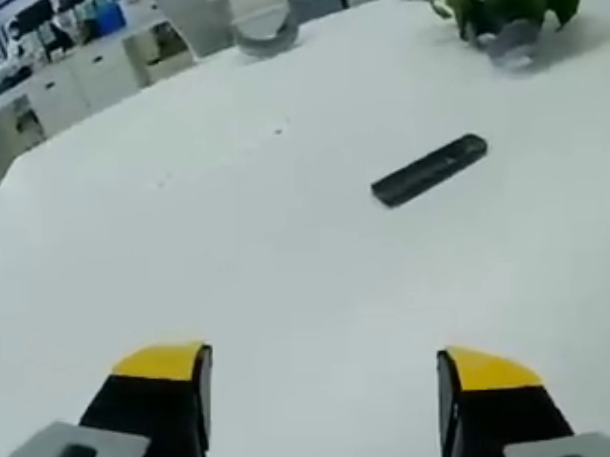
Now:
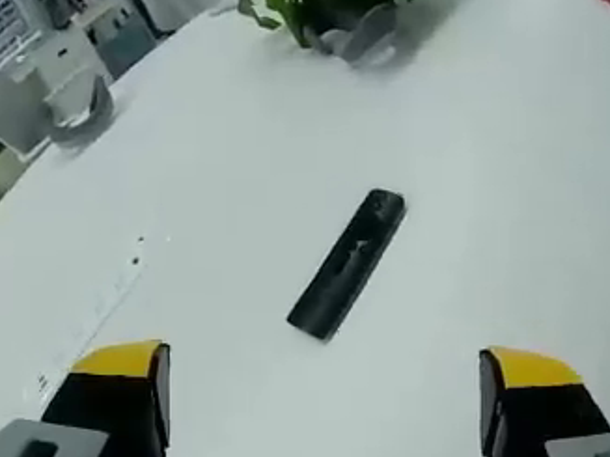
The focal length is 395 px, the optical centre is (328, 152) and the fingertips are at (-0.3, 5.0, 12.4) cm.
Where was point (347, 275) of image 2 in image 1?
[429, 173]
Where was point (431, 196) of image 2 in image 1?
[509, 156]
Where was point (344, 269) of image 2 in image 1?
[427, 169]
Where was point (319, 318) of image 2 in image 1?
[395, 193]
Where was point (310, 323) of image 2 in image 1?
[387, 194]
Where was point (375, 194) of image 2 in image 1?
[470, 137]
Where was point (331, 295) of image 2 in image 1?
[411, 182]
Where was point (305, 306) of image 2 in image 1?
[388, 182]
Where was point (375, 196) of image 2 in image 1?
[470, 138]
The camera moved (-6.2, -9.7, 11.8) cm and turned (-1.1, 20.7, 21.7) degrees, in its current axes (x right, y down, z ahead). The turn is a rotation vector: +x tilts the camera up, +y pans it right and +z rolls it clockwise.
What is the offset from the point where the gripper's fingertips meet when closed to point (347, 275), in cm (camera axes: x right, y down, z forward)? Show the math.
Match in image 1: (429, 173)
Lens distortion: small
Without the rotation = (429, 173) rotated by (1.1, -20.7, -21.7) degrees = (286, 154)
Disparity in y = 154 − 275 = -121 px
Pixels from centre = 154 − 152 = 2 px
Depth = (focal length × move down − pixels from centre × move ahead) ÷ disparity = (395 × (-9.7) − 2 × 11.8) ÷ (-121) = (-3831.5 − 23.6) ÷ (-121) = -3855.1 ÷ (-121) = 31.9 cm
Right of the camera ≈ 1.6 cm
Down from the camera ≈ 10.2 cm
Offset = (right, down, depth) − fingertips = (1.6, 10.2, 31.9) − (-0.3, 5.0, 12.4) = (1.9, 5.2, 19.5) cm
Between the fingers? no
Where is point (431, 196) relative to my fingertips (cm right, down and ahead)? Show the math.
Match in image 1: (509, 156)
Lens distortion: too large to triangulate
Depth by eye ≈ 36.4 cm
Right of the camera ≈ 9.8 cm
Down from the camera ≈ 4.2 cm
Offset = (right, down, depth) − fingertips = (9.8, 4.2, 36.4) − (-0.3, 5.0, 12.4) = (10.1, -0.8, 24.0) cm
Between the fingers? no
